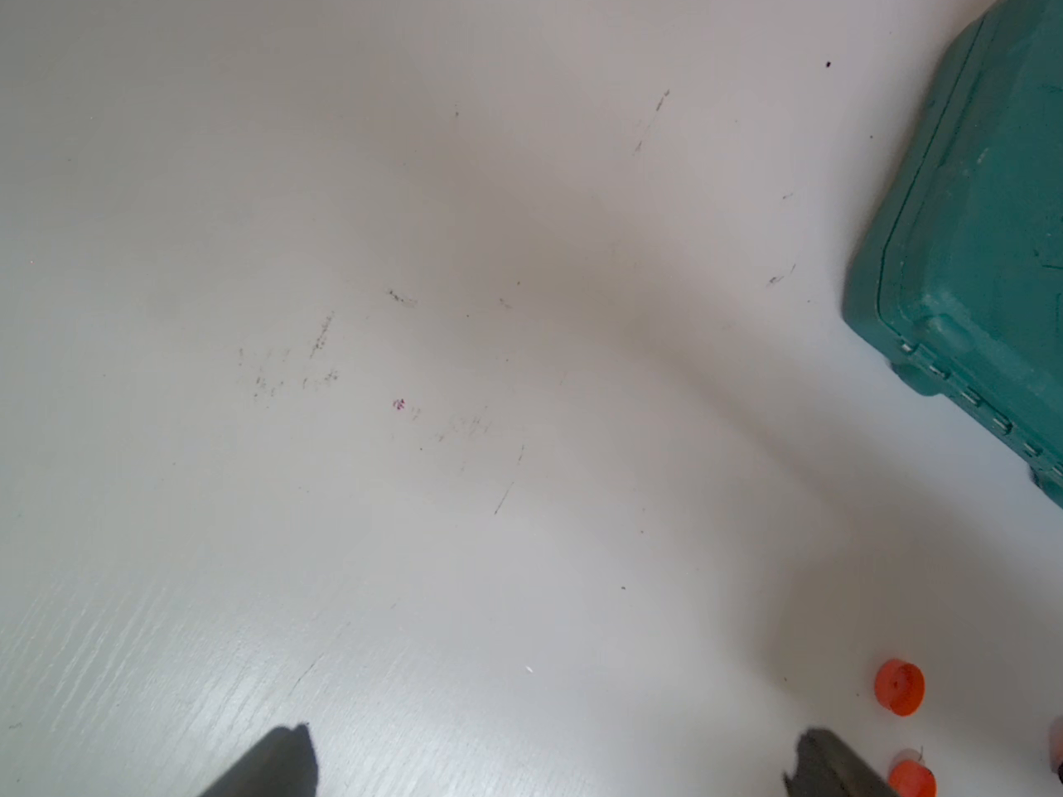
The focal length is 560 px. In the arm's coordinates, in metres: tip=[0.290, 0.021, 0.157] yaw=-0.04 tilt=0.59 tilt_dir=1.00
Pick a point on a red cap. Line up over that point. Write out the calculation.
Red cap: at (900, 681)
Where the gripper would land: (441, 583)
Error right in the picture ~ 0.245 m
Error up in the picture ~ -0.063 m
Picture right, in the arm's axes = (cos(yaw), sin(yaw)) = (cos(-0.04), sin(-0.04)) = (0.999, -0.040)
Picture up, in the arm's axes = (-sin(yaw), cos(yaw)) = (0.040, 0.999)
Move = error right * picture right + error up * picture up = 0.245 * (0.999, -0.040) + (-0.063) * (0.040, 0.999) = (0.242, -0.073) m
New position = tip + move = (0.290, 0.021) + (0.242, -0.073) = (0.532, -0.052) m
Distance to move = sqrt(0.242**2 + (-0.073)**2) = 0.253 m
Lined up before the move (within 0.02 m)? 0.253 >= 0.02, so no
